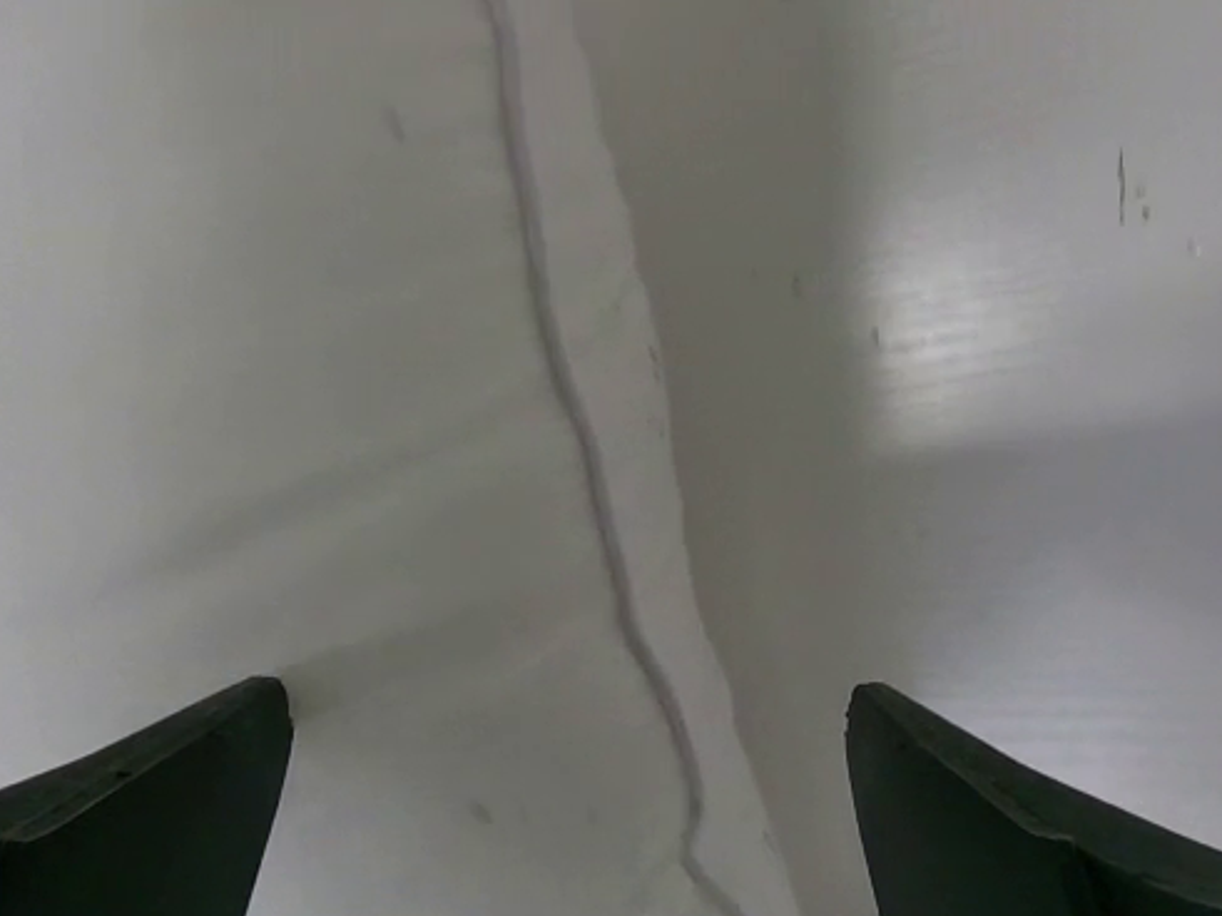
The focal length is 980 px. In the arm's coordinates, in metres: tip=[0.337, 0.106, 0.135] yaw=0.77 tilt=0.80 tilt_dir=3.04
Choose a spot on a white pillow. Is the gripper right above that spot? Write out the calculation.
White pillow: pixel (222, 359)
Going straight down, the gripper lands at: (645, 654)
Error right in the image ≈ -0.055 m
Error up in the image ≈ 0.049 m
Image right, in the arm's axes = (cos(yaw), sin(yaw)) = (cos(0.77), sin(0.77)) = (0.718, 0.696)
Image up, in the arm's axes = (-sin(yaw), cos(yaw)) = (-0.696, 0.718)
Move = error right × image right + error up × image up = -0.055 × (0.718, 0.696) + 0.049 × (-0.696, 0.718) = (-0.074, -0.003) m
Target = tip + move = (0.337, 0.106) + (-0.074, -0.003) = (0.263, 0.103) m
Distance to move = √((-0.074)² + (-0.003)²) = 0.074 m
Lined up (within 0.02 m)? 0.074 ≥ 0.02, so no
